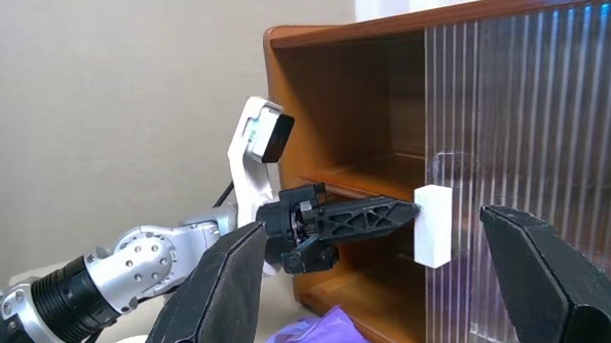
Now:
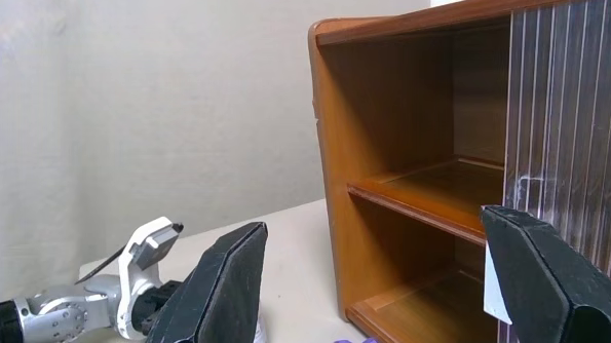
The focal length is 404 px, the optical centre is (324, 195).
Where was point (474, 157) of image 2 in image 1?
[408, 151]
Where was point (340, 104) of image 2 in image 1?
[292, 103]
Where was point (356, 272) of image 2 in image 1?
hidden
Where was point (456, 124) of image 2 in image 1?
[391, 122]
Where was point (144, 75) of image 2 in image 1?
[70, 75]
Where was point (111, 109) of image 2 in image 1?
[32, 111]
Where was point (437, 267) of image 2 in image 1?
[379, 252]
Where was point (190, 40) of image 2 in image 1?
[120, 40]
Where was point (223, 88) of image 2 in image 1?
[156, 90]
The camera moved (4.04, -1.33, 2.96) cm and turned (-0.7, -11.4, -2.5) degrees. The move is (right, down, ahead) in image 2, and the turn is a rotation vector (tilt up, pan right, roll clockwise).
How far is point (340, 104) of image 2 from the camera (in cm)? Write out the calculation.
In image 1: (292, 103)
Lens distortion: small
Without the rotation = (292, 103) rotated by (0.7, 11.4, 2.5) degrees = (377, 98)
Parallax in x = 377 - 340 = 37 px
Pixels from centre = 377 - 324 = 53 px
Depth = (focal length × move right - pixels from centre × move ahead) / parallax = (404 × 4.04 - 53 × 2.96) / 37 = (1632.16 - 156.88) / 37 = 1475.28 / 37 = 39.9 cm
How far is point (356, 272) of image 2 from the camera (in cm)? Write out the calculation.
In image 1: hidden, so can't triangulate
Estimated depth ≈ 44.8 cm
